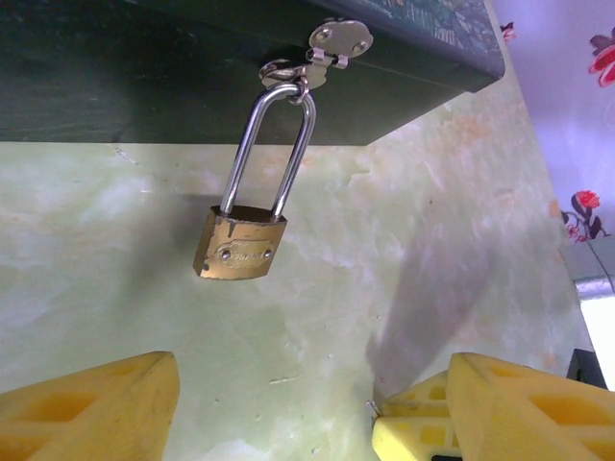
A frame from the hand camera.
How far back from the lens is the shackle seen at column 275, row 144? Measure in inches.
Around 7.3 inches.

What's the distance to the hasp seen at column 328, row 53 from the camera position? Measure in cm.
Roughly 10.7 centimeters.

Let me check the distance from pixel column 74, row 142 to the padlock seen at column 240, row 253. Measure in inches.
About 2.6 inches.

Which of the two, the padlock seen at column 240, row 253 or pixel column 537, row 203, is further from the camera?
Pixel column 537, row 203 lies farther out.

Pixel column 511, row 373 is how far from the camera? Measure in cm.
7.8 centimeters from the camera.

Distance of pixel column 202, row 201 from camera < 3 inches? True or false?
False

